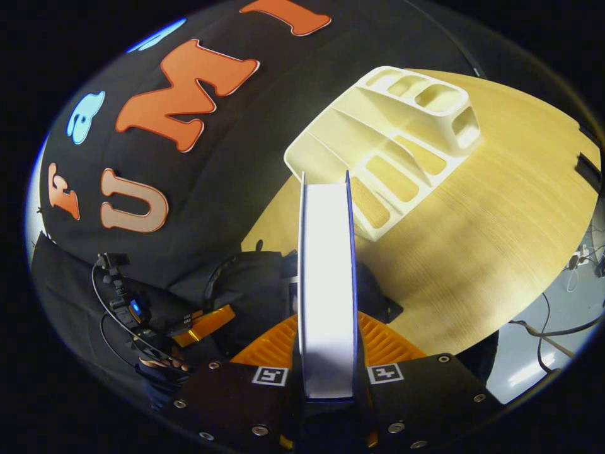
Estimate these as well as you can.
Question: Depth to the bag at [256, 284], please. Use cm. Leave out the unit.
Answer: 29.9

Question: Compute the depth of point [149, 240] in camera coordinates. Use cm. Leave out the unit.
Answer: 67.4

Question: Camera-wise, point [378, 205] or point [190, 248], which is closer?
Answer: point [378, 205]

